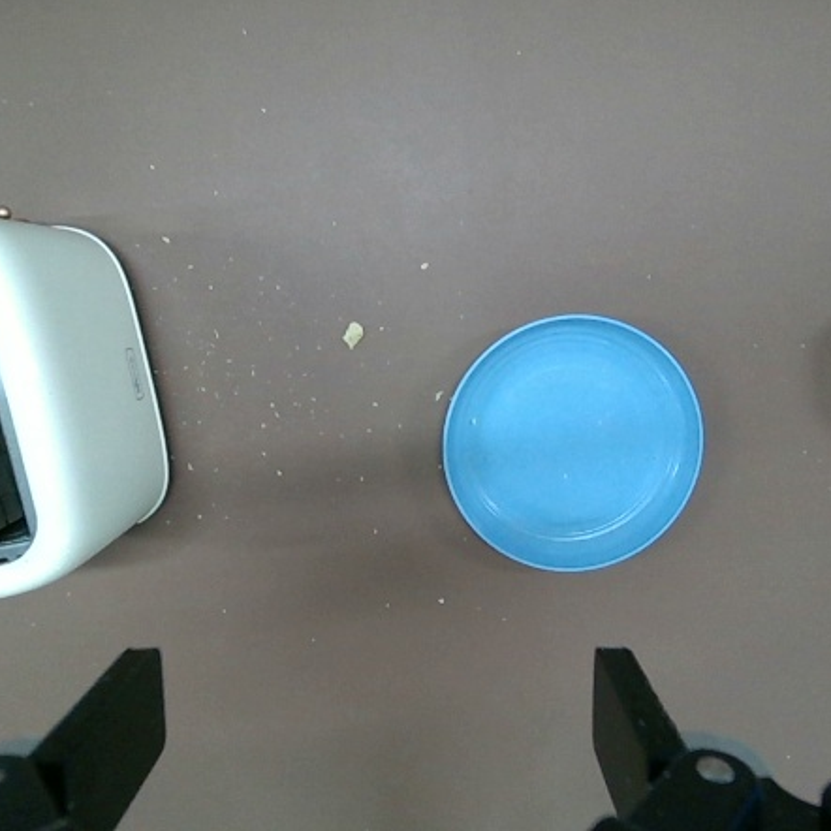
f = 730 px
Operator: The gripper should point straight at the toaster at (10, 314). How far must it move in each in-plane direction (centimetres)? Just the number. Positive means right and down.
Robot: -21.9, -8.1
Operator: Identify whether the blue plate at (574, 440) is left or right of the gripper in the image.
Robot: right
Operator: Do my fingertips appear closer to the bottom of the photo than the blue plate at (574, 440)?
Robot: yes
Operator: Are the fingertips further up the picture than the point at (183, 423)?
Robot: no
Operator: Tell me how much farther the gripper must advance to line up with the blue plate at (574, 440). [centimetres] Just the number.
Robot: 40.5
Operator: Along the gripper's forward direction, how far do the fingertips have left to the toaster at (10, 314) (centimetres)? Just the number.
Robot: 24.0
